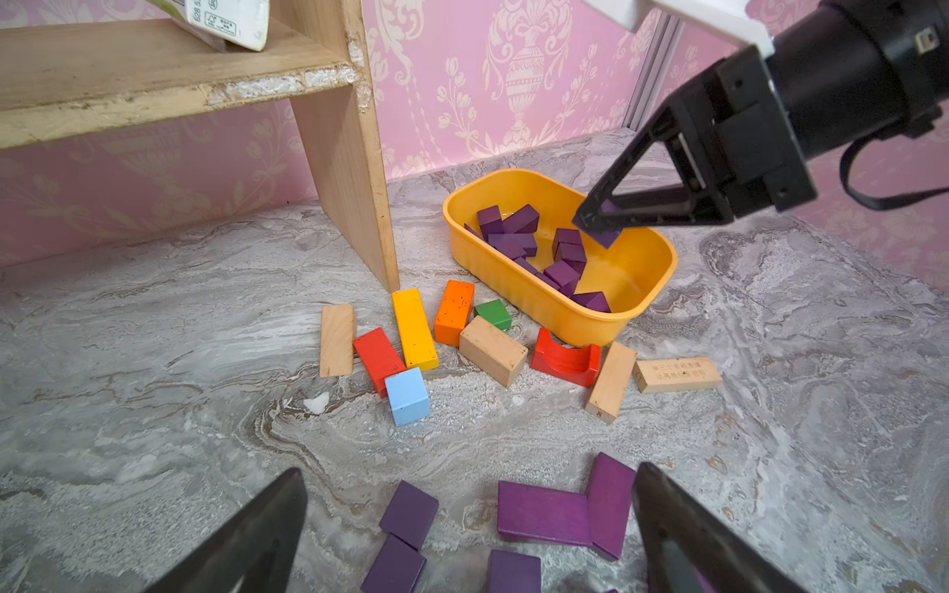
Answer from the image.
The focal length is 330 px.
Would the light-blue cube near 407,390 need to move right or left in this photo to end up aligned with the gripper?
Right.
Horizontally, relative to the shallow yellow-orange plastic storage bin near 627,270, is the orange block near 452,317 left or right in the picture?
Left.
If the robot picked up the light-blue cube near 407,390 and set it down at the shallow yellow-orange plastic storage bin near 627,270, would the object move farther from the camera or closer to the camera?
Farther.
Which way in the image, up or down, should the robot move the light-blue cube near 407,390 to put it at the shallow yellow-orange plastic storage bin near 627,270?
Up.
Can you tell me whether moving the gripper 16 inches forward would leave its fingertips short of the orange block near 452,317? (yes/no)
No.
